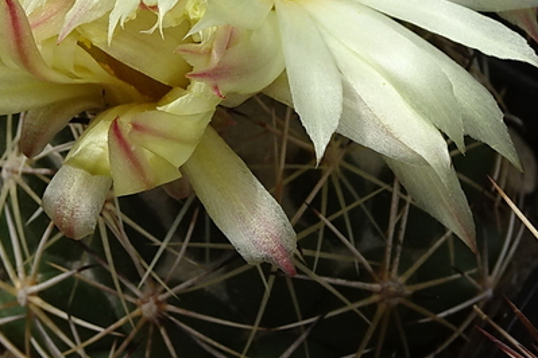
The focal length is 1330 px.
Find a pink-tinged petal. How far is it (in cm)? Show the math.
Pixel: (240, 203)
Edge pixels: (197, 147), (293, 273)
Size in pixels = sqrt((293 - 197)**2 + (273 - 147)**2) = 158 px
Physical size ~ 1.5 cm
Distance = focal length * physical size / size in pixels = 1330 * 1.5 / 158 = 12.6 cm
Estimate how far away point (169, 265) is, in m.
0.148
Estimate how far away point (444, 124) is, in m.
0.125
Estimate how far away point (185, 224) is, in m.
0.146
